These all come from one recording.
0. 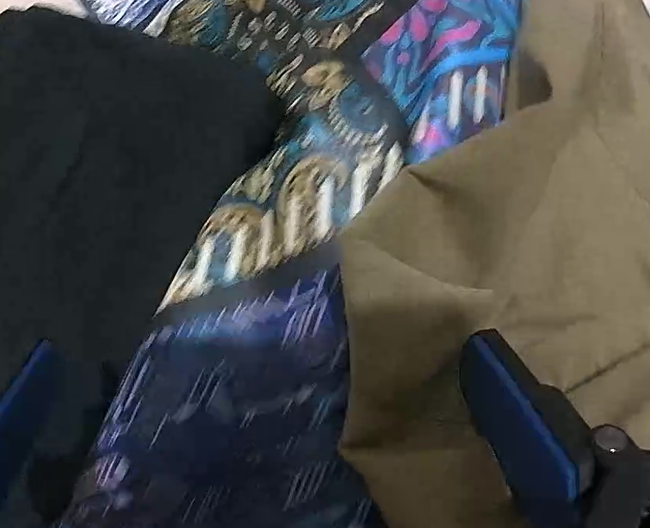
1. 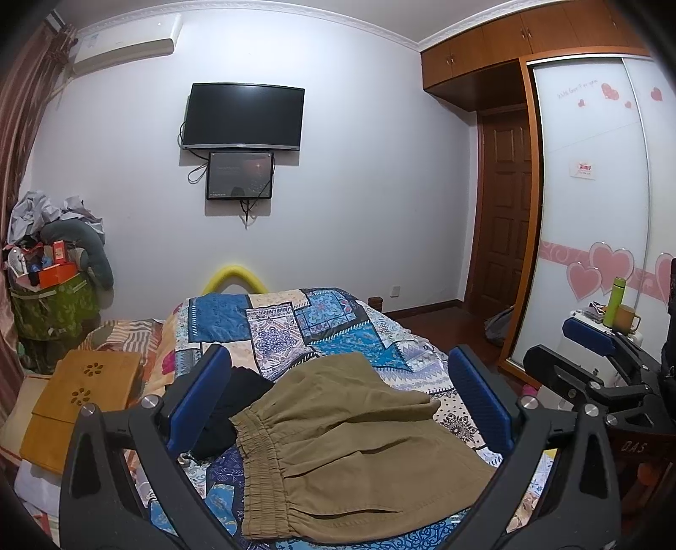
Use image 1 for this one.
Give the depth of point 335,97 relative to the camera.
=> Maybe 59.0 in.
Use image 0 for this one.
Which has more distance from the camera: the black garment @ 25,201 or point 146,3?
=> That would be point 146,3.
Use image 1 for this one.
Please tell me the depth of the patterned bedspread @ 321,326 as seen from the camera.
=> Roughly 33.6 in.
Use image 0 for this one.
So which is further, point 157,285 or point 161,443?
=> Point 157,285 is further away.
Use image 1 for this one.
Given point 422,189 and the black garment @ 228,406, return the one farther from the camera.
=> It's point 422,189.
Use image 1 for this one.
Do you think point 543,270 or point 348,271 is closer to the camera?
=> Should be point 543,270.
